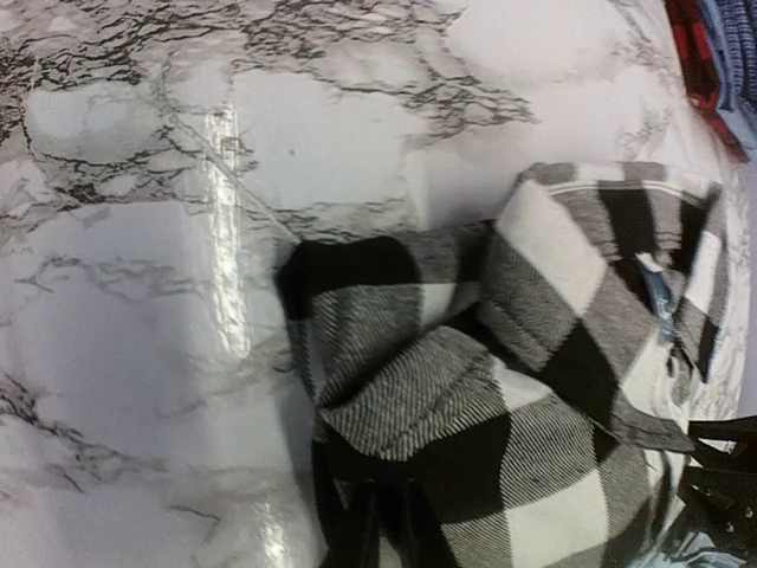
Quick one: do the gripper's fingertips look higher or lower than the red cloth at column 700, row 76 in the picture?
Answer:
lower
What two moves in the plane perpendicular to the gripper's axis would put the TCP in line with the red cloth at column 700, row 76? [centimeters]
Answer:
right 29.0; up 16.4
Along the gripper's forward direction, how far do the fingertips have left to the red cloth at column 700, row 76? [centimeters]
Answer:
25.1
